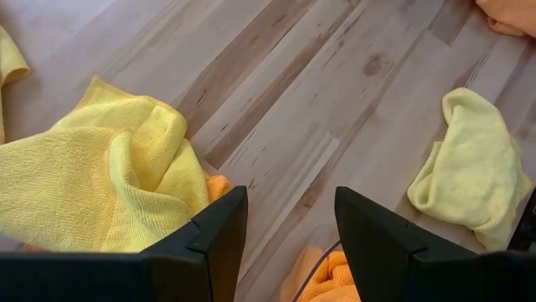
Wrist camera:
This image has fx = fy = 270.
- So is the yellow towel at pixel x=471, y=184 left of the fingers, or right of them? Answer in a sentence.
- To bring the tool in line with the yellow towel at pixel x=471, y=184, nudge it right.
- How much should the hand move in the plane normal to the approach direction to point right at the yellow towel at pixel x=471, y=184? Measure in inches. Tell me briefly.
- Move 8.2 inches right and 3.0 inches down.
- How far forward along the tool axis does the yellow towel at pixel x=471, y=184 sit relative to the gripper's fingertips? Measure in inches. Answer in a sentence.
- Along the gripper's pointing direction, the yellow towel at pixel x=471, y=184 lies ahead of the fingertips by 6.5 inches.
